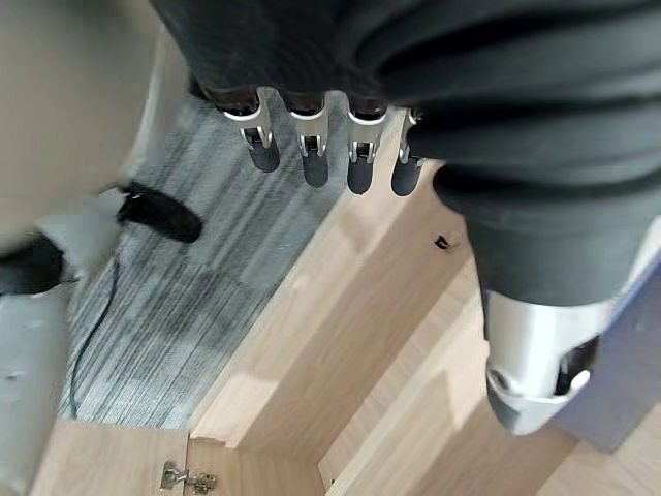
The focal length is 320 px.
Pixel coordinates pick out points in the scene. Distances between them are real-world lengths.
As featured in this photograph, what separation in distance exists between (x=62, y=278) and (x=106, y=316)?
1.278 feet

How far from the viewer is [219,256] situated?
65.4 cm

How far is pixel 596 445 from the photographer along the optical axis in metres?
0.39

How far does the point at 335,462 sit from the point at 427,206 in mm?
634

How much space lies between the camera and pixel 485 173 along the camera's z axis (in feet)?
0.18

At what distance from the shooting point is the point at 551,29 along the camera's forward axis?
1.42 inches

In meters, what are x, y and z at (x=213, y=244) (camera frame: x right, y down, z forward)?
(-0.247, -0.043, 0.643)

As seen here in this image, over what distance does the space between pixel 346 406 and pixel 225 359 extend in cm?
30.5

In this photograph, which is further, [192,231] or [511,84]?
[192,231]

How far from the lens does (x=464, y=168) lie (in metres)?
0.06

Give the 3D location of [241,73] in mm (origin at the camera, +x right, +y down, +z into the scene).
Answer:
(-22, -45, 76)

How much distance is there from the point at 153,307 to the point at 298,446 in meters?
0.46

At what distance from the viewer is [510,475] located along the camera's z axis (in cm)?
40.7

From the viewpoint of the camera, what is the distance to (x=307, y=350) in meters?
0.70

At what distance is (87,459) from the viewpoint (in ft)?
1.76

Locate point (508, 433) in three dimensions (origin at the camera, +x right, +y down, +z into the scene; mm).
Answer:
(198, 193, 373)

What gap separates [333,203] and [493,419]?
0.48m

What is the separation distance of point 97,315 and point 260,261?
31.9 cm

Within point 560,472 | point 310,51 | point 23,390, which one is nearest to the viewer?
point 310,51

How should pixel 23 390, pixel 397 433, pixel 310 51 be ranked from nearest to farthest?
pixel 310 51
pixel 23 390
pixel 397 433

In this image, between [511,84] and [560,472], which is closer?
[511,84]

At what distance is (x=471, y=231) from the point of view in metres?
0.06

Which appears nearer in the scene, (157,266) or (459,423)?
(459,423)
